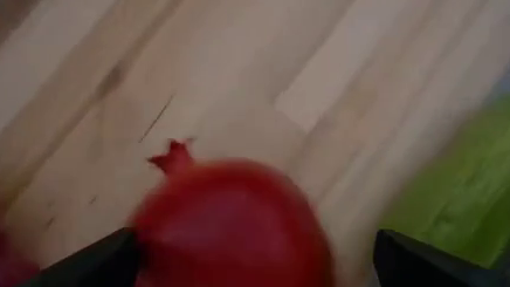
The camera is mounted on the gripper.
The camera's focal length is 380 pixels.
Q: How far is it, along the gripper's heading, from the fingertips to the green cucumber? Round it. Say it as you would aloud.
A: two inches
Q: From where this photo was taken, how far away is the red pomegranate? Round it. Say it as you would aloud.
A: four inches
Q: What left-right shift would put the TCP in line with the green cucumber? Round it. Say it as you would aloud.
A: right four inches
